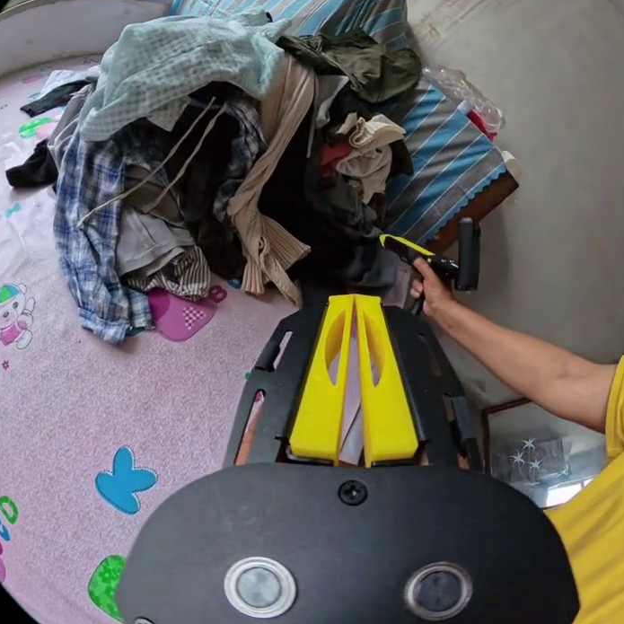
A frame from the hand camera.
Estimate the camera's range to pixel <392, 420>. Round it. 7 cm
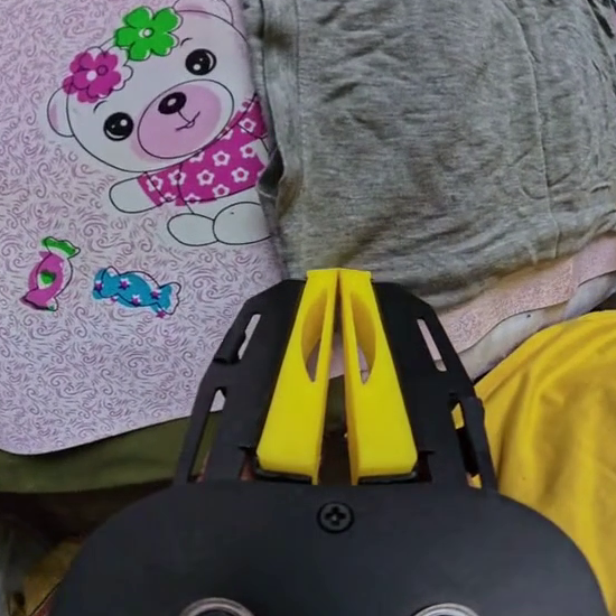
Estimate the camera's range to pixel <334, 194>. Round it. 21 cm
